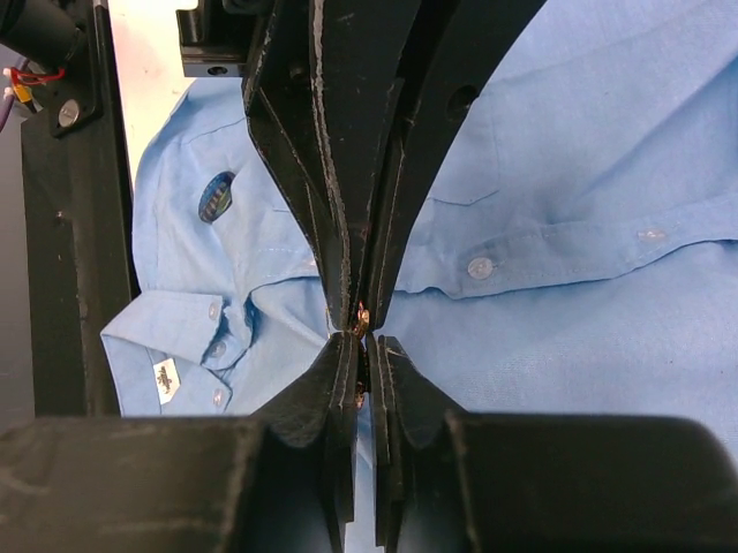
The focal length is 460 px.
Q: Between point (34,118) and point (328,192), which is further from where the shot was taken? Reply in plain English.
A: Point (34,118) is farther.
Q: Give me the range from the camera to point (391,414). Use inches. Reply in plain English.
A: The camera is 3.3 in from point (391,414).
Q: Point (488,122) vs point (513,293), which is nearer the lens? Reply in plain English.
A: Point (513,293) is closest.
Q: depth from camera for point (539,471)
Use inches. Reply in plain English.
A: 1.2 in or so.
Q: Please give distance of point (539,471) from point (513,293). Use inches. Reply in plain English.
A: It's about 8.7 in.
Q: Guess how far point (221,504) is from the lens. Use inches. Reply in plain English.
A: 1.1 in.
